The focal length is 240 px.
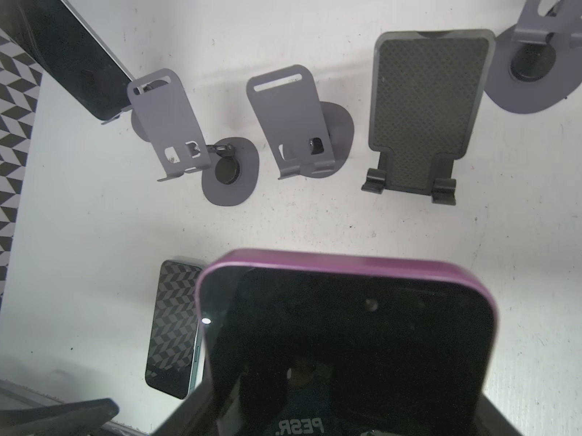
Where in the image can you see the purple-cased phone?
(347, 340)

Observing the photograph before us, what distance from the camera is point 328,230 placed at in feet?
0.840

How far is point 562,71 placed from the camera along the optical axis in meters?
0.182

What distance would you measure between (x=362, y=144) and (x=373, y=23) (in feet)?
0.435

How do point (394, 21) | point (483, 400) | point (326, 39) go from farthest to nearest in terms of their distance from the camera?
point (326, 39), point (394, 21), point (483, 400)

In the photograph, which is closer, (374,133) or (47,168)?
(374,133)

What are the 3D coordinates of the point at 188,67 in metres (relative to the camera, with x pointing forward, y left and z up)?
(0.382, 0.138, 0.198)

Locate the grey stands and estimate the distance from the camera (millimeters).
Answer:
[298, 124], 217 millimeters

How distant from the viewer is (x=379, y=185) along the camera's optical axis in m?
0.186

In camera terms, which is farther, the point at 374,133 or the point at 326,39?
the point at 326,39

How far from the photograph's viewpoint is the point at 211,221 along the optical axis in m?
0.326

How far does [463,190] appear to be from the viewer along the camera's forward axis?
204 mm

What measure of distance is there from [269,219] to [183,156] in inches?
4.04

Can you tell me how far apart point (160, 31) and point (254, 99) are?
0.314m

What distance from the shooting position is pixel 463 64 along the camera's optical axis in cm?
13.2

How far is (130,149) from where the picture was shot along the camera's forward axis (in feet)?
1.343

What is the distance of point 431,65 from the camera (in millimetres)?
140

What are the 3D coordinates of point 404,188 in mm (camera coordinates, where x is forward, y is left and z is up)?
(180, -90, 22)

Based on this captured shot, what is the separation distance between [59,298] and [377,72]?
52.9 centimetres
